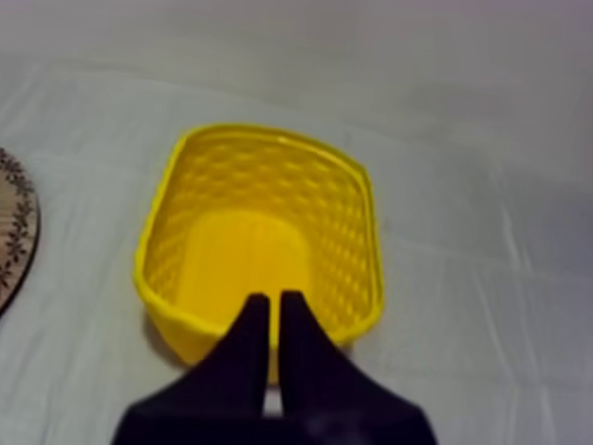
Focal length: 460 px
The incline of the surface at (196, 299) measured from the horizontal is 2 degrees.
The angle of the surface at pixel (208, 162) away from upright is 6 degrees.
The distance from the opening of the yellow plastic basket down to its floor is 104 mm.
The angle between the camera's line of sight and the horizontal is 47 degrees.
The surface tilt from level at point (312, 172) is 81 degrees.
